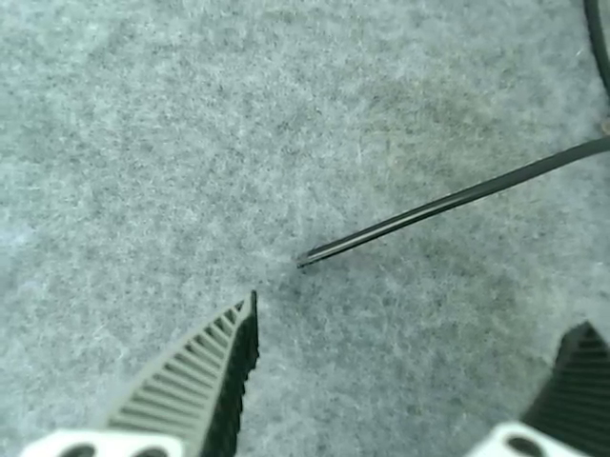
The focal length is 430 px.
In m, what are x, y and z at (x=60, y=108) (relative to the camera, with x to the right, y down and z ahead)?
(-0.087, -0.044, 0.156)

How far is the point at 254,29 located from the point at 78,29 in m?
0.065

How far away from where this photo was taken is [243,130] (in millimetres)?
161

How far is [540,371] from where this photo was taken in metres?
0.162

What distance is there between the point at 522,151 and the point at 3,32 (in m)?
0.201

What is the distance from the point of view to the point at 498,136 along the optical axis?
0.170m

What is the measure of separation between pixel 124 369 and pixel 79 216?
2.20 inches

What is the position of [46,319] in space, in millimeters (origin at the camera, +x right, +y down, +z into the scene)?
(-88, 31, 148)

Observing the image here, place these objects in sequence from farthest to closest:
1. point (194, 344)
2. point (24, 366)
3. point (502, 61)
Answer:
point (502, 61) > point (24, 366) > point (194, 344)

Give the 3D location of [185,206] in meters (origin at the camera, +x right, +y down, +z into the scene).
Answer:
(-0.043, -0.008, 0.156)

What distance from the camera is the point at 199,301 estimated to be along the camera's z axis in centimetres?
15.4

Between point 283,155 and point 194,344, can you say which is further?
point 283,155

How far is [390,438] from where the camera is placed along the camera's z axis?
0.508ft

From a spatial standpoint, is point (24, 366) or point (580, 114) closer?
point (24, 366)

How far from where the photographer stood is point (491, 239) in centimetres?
16.5

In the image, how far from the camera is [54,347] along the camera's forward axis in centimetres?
14.8

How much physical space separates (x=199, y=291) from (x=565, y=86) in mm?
166

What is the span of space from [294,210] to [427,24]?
9.2cm

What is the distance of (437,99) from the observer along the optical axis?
0.169m

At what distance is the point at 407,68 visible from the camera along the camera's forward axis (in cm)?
16.9

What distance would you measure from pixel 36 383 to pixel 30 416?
0.011 metres

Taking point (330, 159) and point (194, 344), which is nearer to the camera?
point (194, 344)

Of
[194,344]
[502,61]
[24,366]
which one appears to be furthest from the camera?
[502,61]
